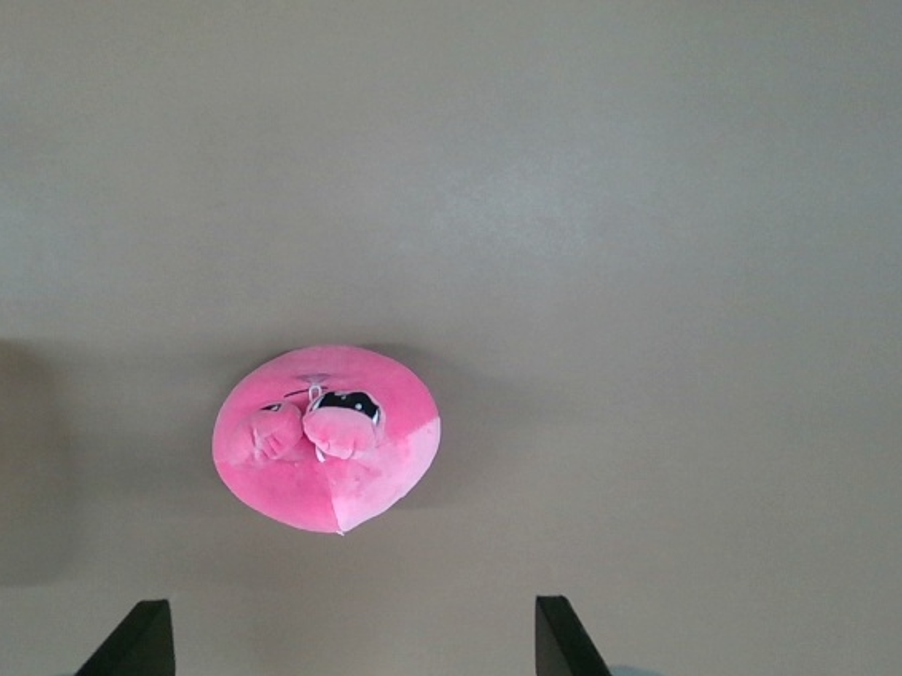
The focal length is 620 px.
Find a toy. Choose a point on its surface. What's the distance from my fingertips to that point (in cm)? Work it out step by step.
Where the fingertips would meet: at (355, 609), depth ≈ 16.4 cm
Toy: at (330, 431), depth ≈ 41.5 cm
Ahead = object depth - fingertip depth = 41.5 - 16.4 = 25.1 cm
Right of the fingertips ≈ -3.3 cm
Down from the fingertips ≈ -2.9 cm
Total distance = √(ahead² + right² + down²) = √(25.1² + (-3.3)² + (-2.9)²) = 25.5 cm
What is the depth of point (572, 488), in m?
0.60
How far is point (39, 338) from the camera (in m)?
0.59
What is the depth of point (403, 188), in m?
0.55
